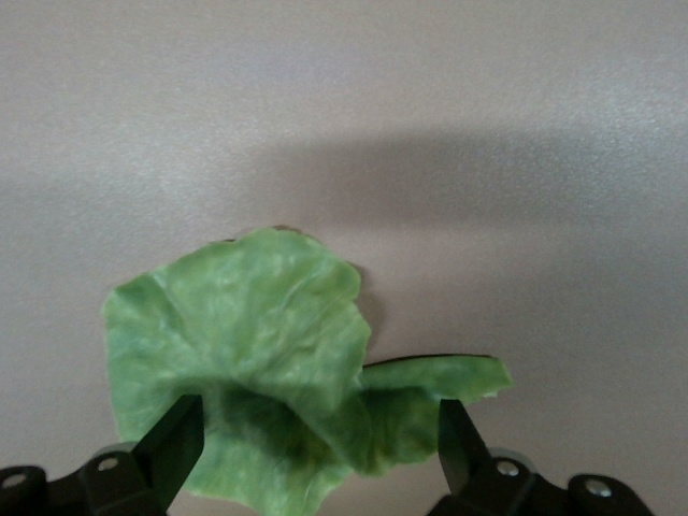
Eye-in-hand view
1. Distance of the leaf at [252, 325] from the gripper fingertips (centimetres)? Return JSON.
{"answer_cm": 5.0}
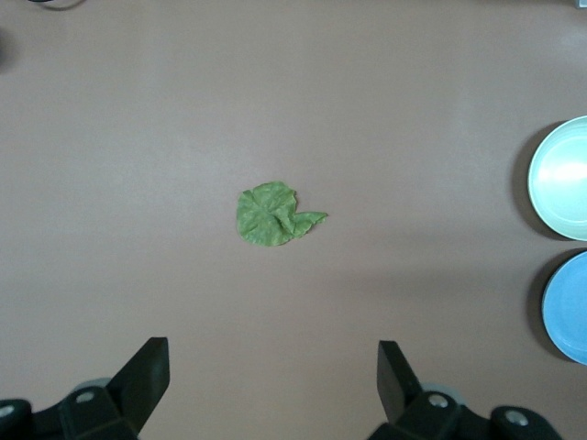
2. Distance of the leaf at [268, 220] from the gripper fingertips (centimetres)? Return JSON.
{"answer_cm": 43.6}
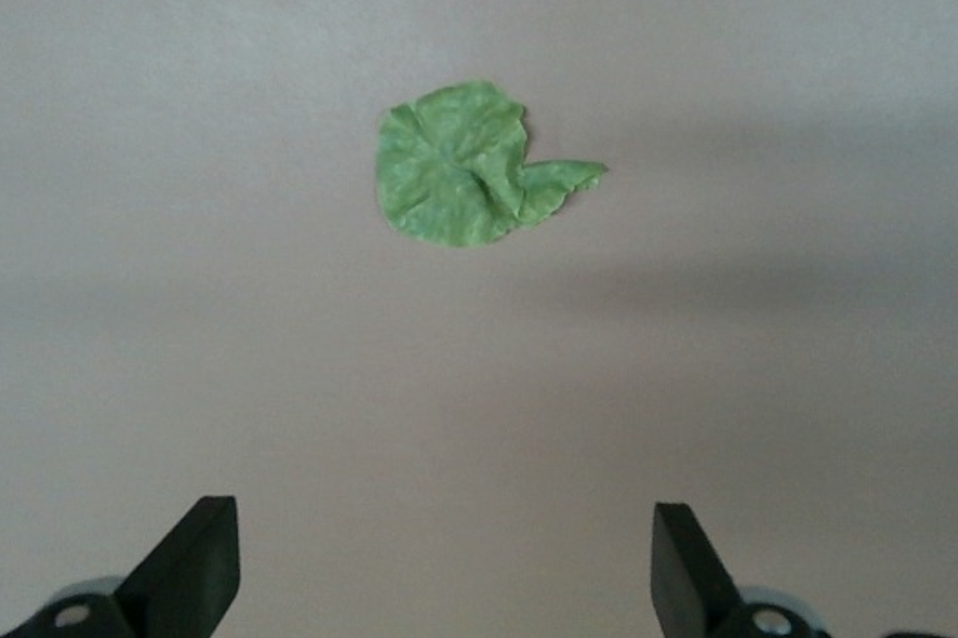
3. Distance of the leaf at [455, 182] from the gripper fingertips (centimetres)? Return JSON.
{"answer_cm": 32.9}
